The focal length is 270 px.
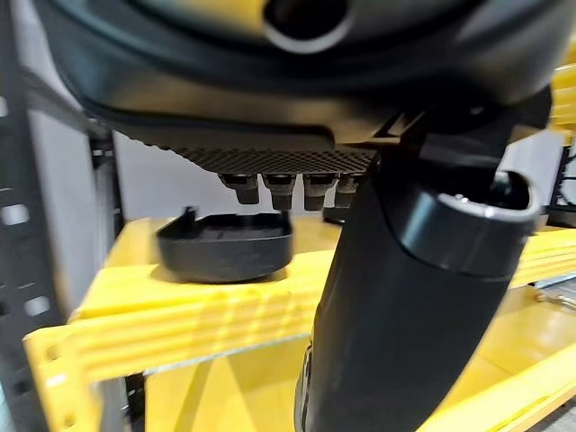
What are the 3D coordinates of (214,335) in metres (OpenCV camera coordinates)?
(-0.067, 0.083, 0.216)

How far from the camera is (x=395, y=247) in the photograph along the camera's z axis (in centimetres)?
6.2

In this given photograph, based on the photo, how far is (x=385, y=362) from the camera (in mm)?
72

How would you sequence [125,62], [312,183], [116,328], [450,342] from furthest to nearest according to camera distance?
1. [116,328]
2. [312,183]
3. [450,342]
4. [125,62]

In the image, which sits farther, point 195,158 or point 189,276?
point 189,276

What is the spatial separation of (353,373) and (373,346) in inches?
0.47

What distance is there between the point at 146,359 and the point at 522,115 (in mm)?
243

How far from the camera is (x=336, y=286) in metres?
0.081

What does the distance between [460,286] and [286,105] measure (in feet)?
0.176

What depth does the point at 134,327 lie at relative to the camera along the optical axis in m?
0.193

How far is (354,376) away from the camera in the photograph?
0.254ft

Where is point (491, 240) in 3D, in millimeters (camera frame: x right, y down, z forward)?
(39, 2, 55)

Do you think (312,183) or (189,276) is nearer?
(312,183)

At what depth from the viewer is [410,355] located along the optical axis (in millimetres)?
70

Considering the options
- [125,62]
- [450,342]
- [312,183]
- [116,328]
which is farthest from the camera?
[116,328]

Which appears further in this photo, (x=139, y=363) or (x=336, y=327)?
(x=139, y=363)

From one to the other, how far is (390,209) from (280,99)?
0.034 metres

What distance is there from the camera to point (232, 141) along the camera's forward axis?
0.067 metres

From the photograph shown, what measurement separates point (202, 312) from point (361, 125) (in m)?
0.193

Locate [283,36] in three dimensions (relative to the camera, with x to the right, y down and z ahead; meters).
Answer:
(-0.003, -0.031, 0.044)

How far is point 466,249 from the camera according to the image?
0.057m

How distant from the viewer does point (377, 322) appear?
69 millimetres

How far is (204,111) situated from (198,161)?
0.038 m
